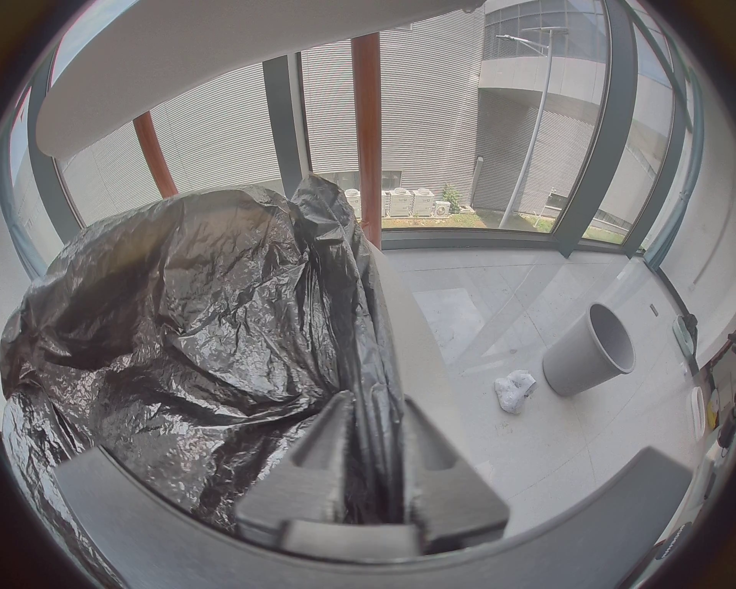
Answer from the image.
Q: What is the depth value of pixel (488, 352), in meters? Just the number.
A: 0.544
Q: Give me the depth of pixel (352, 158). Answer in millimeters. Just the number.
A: 598
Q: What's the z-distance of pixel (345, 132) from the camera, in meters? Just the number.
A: 0.531
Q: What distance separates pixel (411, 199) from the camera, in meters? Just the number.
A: 0.730
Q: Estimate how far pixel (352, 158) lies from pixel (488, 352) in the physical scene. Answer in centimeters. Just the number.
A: 77.2
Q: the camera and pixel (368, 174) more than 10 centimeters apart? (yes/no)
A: Yes.
